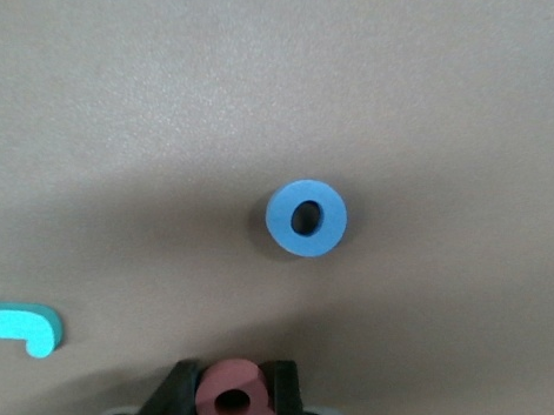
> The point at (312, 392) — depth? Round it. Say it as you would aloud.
sixteen centimetres
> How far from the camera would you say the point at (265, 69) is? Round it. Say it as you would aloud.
fifteen centimetres
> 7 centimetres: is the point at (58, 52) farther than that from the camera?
yes
